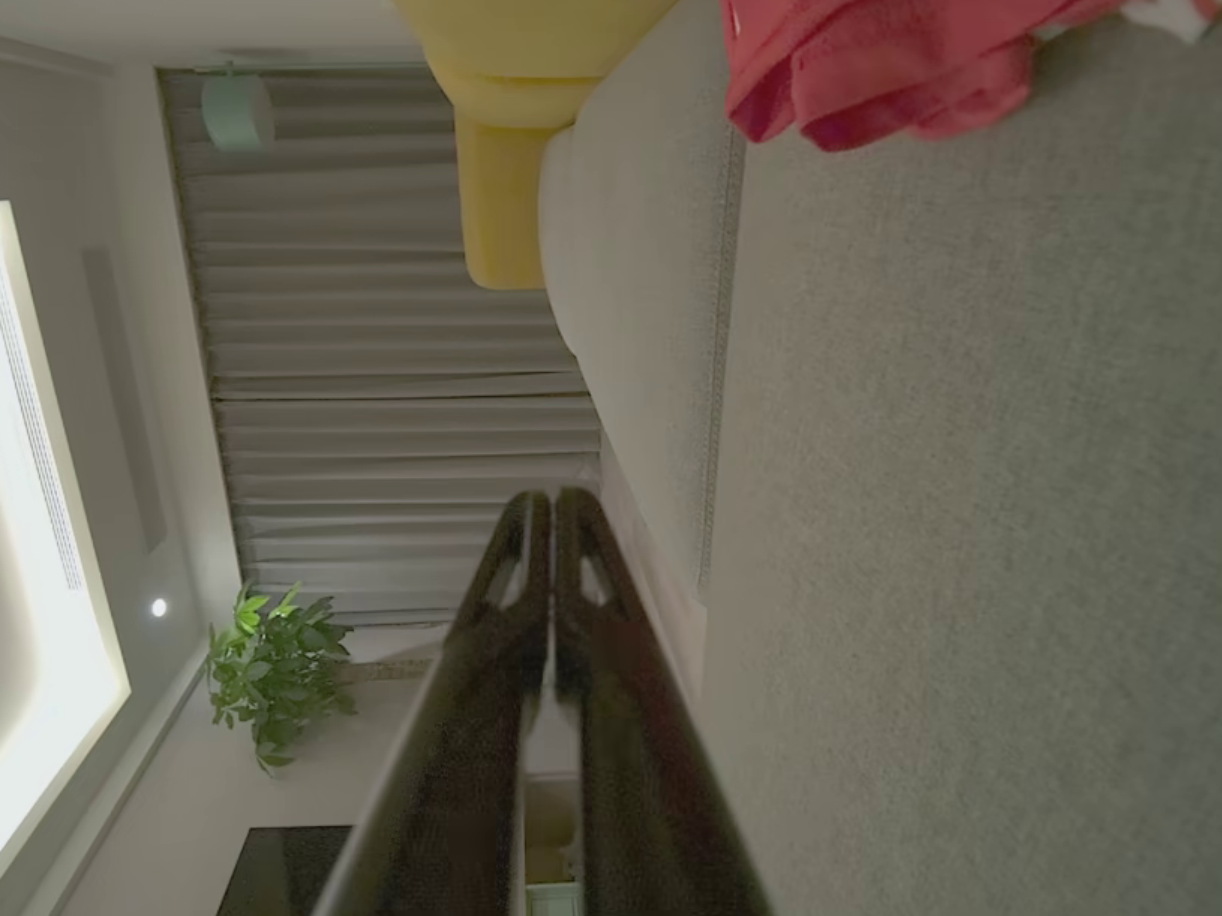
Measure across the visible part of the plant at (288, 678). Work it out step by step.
True span: about 57.5 cm
Edges: (209, 683), (338, 675)
Span in pixels = sqrt((338 - 209)^2 + (683 - 675)^2) = 129 px
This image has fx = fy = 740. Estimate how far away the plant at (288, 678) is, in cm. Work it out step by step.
Depth = focal length * true span / span in pixels = 740 * 57.5 / 129 = 329.8 cm
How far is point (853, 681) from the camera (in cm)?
23.8
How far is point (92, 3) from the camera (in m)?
2.066
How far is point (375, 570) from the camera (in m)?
4.171
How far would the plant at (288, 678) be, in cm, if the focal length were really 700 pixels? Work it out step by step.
Depth = focal length * true span / span in pixels = 700 * 57.5 / 129 = 312.0 cm
